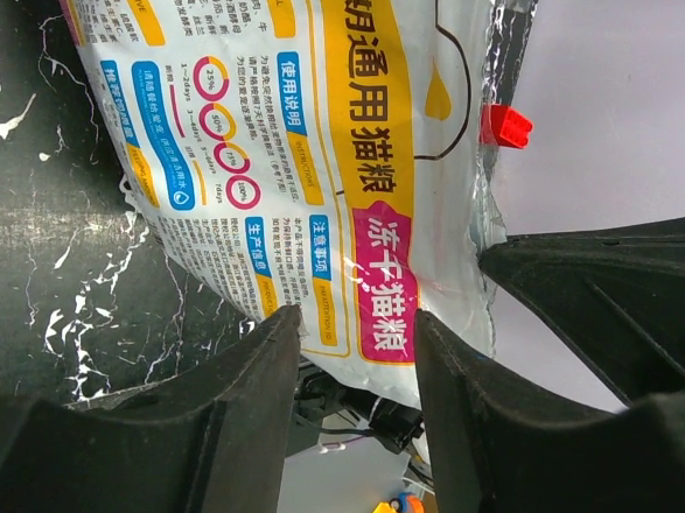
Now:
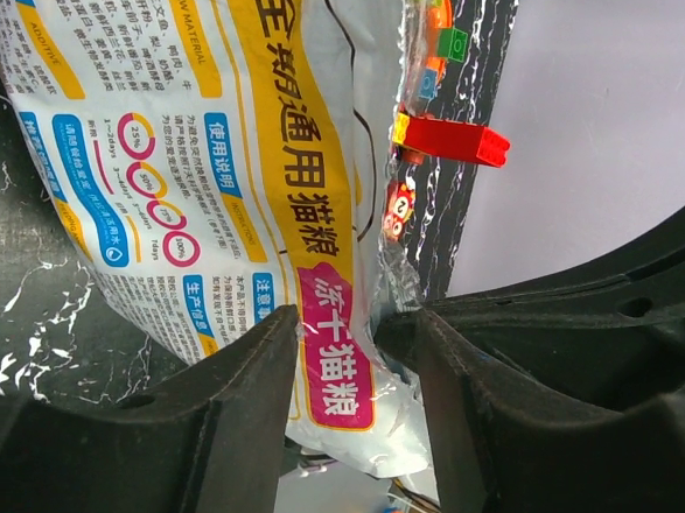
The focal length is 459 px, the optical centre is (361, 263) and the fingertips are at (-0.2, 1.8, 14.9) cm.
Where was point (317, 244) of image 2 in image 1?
[374, 182]
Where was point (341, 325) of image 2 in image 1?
[392, 265]
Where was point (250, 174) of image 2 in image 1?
[317, 111]
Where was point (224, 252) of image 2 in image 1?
[283, 195]
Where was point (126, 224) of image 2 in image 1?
[192, 169]
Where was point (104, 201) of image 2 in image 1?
[174, 145]
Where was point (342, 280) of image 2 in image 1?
[398, 215]
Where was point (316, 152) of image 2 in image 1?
[381, 86]
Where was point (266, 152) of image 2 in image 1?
[333, 88]
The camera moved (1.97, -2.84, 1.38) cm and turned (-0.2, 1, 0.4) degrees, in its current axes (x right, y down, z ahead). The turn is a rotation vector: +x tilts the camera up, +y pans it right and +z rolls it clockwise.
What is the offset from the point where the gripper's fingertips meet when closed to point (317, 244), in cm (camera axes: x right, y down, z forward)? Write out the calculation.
In image 1: (374, 182)
Lens distortion: small
Corrected for the turn = (374, 182) rotated by (0.2, -1, -0.4) degrees = (365, 180)
Shift in y = 180 - 244 = -64 px
Pixels from centre = 180 - 263 = -83 px
Depth = (focal length · move down - pixels from centre · move ahead) / shift = (459 · (-2.84) - (-83) · 1.38) / (-64) = (-1303.56 - (-114.54)) / (-64) = -1189.02 / (-64) = 18.6 cm
Right of the camera = (x - centre x) · depth / focal length = (317 - 361) · 18.6 / 459 = -1.8 cm
Down from the camera = (y - centre y) · depth / focal length = (244 - 263) · 18.6 / 459 = -0.8 cm
Offset = (right, down, depth) - fingertips = (-1.8, -0.8, 18.6) - (-0.2, 1.8, 14.9) = (-1.6, -2.6, 3.7) cm
Between the fingers? no
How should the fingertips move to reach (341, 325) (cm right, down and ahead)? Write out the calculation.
In image 1: (392, 265)
Lens distortion: small
Corrected for the turn = (392, 265) rotated by (0.2, -1, -0.4) degrees = (384, 263)
Shift in y = 263 - 325 = -62 px
Pixels from centre = 263 - 263 = 0 px
Depth = (focal length · move down - pixels from centre · move ahead) / shift = (459 · (-2.84) - 0 · 1.38) / (-62) = (-1303.56 - 0) / (-62) = -1303.56 / (-62) = 21.0 cm
Right of the camera = (x - centre x) · depth / focal length = (341 - 361) · 21.0 / 459 = -0.9 cm
Down from the camera = (y - centre y) · depth / focal length = (325 - 263) · 21.0 / 459 = 2.8 cm
Offset = (right, down, depth) - fingertips = (-0.9, 2.8, 21.0) - (-0.2, 1.8, 14.9) = (-0.7, 1.0, 6.1) cm
Between the fingers? no
